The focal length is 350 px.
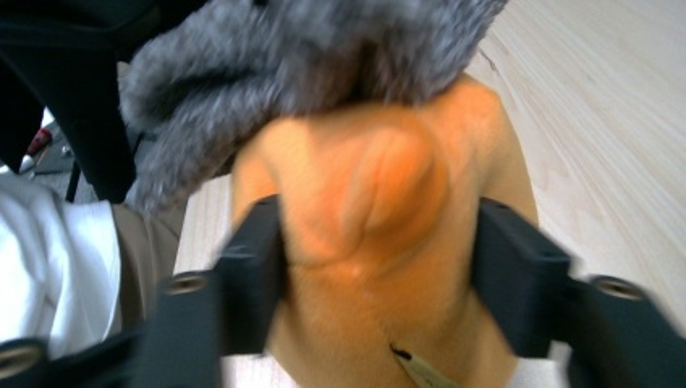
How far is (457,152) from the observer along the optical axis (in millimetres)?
81

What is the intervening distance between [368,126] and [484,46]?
1.103 feet

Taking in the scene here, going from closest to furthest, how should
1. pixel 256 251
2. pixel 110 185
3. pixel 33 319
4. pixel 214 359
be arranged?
pixel 214 359 → pixel 256 251 → pixel 33 319 → pixel 110 185

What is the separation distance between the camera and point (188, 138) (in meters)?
0.110

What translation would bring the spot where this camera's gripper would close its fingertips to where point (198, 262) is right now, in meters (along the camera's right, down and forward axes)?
(-0.092, 0.033, 0.088)

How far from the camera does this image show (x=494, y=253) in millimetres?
81

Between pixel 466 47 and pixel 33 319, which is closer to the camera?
pixel 466 47

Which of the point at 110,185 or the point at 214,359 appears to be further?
the point at 110,185

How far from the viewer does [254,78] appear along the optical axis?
0.332 feet

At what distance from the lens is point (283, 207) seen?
0.082 m

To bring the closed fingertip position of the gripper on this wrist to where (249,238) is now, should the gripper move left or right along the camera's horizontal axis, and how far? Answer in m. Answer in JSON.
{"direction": "left", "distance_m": 0.028}

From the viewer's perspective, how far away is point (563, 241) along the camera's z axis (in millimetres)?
208

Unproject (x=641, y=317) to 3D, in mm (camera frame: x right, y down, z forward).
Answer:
(49, 20, 57)

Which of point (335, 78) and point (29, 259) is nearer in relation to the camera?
point (335, 78)

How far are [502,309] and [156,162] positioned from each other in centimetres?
11.0

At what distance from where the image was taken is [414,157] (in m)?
0.069

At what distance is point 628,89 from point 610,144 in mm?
90

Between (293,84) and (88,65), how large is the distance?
0.364 metres

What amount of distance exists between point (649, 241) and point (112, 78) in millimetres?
488

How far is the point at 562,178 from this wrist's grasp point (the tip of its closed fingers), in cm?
19.3

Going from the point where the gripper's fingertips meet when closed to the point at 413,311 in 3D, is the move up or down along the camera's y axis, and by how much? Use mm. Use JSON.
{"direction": "down", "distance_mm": 20}

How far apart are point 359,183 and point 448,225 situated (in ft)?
0.081

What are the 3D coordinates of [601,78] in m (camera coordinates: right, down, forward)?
(0.239, -0.107, 0.322)

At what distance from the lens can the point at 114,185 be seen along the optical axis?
1.551ft

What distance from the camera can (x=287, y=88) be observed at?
95mm

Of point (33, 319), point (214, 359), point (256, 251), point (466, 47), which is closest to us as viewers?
point (214, 359)

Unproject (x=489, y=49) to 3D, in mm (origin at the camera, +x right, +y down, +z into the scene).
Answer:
(150, -149, 359)
